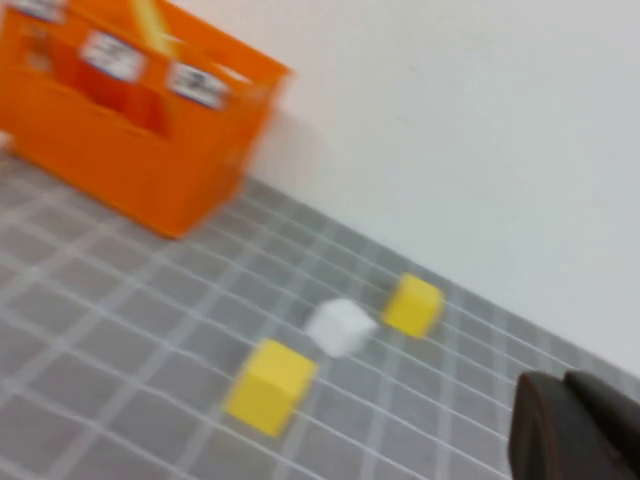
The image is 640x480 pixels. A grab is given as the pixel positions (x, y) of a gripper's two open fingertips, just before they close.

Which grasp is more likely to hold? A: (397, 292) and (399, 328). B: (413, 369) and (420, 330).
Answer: A

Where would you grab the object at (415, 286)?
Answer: [[376, 297], [436, 328]]

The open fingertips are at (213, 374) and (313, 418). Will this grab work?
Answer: Yes

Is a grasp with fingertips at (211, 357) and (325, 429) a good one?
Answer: Yes

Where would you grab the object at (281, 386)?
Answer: [[223, 374], [306, 421]]

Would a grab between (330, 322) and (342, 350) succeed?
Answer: No

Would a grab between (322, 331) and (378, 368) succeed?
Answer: No

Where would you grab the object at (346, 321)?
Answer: [[307, 309], [359, 365]]

